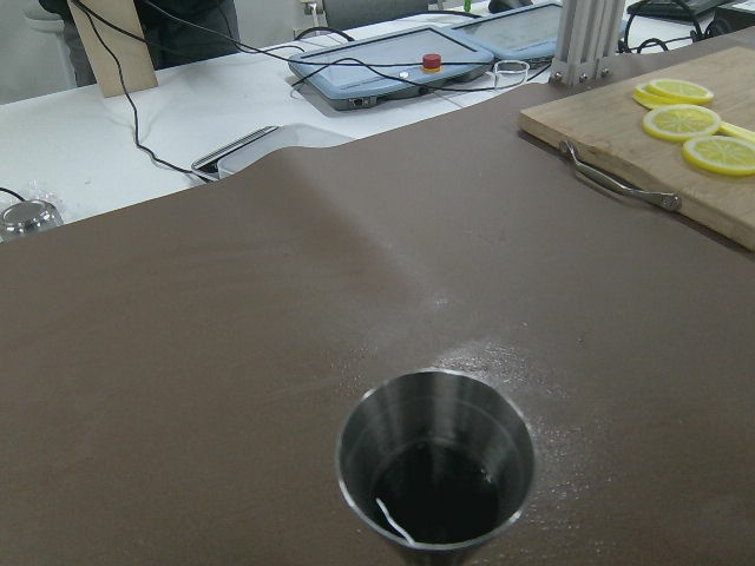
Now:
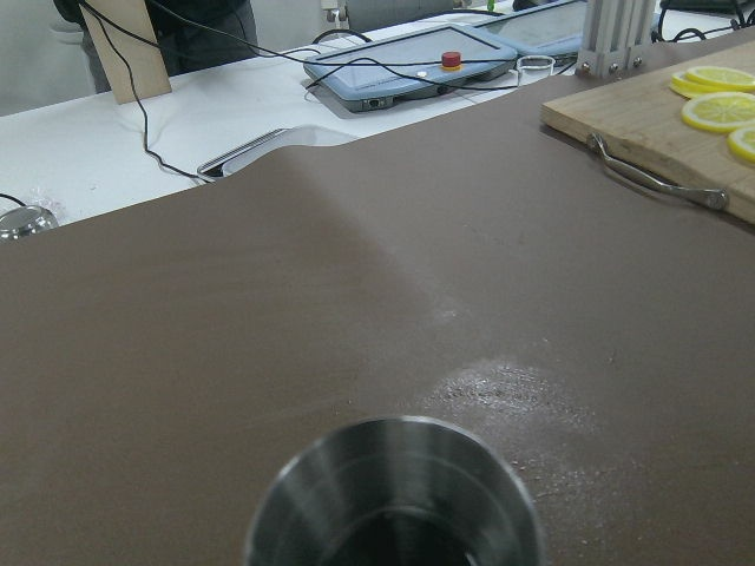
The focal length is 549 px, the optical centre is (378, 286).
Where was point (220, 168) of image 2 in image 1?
[214, 164]
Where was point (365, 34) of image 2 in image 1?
[346, 32]
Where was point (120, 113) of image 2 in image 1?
[108, 107]
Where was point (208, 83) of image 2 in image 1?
[193, 78]
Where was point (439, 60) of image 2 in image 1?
[420, 62]
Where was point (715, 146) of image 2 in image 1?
[671, 154]
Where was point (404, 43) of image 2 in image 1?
[385, 43]
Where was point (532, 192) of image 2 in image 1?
[511, 194]
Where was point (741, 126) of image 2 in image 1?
[693, 136]
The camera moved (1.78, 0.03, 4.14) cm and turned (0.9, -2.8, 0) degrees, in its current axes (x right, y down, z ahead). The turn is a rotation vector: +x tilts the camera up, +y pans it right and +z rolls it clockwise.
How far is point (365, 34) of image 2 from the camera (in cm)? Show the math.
Match in image 1: (346, 32)
Lens distortion: small
Corrected for the turn = (346, 32) rotated by (-0.9, 2.8, 0) degrees = (373, 43)
Shift in y = 43 - 34 = 9 px, too small to triangulate
Depth ≈ 109.0 cm
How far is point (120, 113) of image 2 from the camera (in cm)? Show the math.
Match in image 1: (108, 107)
Lens distortion: small
Corrected for the turn = (108, 107) rotated by (-0.9, 2.8, 0) degrees = (142, 120)
Shift in x = 142 - 120 = 22 px
Pixels from centre = 142 - 378 = -236 px
Depth = (focal length · move right - pixels from centre · move ahead) / shift = (549 · 1.78 - (-236) · 4.14) / 22 = (977.22 - (-977.04)) / 22 = 1954.26 / 22 = 88.8 cm
